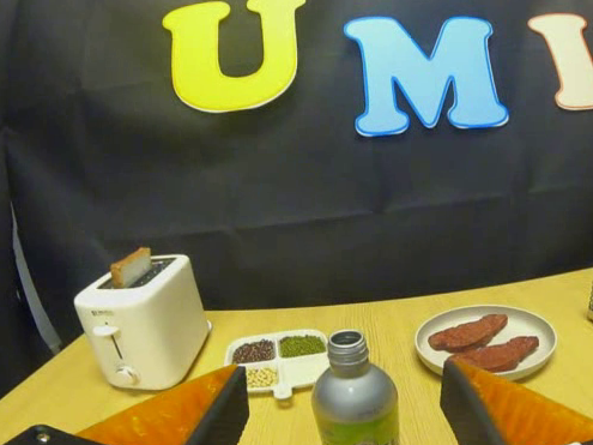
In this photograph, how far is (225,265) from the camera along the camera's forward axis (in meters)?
0.800

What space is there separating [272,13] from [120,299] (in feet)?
2.309

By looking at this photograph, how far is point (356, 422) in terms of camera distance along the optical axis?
21.4 cm

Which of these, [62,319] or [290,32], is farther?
[62,319]

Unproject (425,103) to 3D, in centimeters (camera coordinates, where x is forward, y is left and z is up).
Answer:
(74.2, -26.1, 28.1)

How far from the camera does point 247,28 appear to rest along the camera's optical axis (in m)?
0.750

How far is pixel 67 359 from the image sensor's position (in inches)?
22.73

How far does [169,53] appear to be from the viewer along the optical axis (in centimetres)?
75.7

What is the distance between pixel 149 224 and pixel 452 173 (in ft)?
2.123

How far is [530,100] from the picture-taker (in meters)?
0.717

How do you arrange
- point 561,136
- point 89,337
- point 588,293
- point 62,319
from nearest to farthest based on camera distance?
point 89,337 < point 588,293 < point 561,136 < point 62,319

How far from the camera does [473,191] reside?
2.461ft

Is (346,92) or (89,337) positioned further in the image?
(346,92)

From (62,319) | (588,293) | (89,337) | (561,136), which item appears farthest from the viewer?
(62,319)

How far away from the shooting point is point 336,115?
755 millimetres

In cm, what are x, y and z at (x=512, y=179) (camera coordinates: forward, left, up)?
(74.1, -45.5, 10.5)

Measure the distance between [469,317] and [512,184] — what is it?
0.387 metres

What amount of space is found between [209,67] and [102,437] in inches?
32.06

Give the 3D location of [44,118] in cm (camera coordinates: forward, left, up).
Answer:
(78.3, 62.4, 28.1)

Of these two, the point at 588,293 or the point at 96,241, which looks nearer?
the point at 588,293

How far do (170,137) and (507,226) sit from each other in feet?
2.449

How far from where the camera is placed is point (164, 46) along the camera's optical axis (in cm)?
75.5

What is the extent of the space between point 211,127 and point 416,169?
16.83 inches
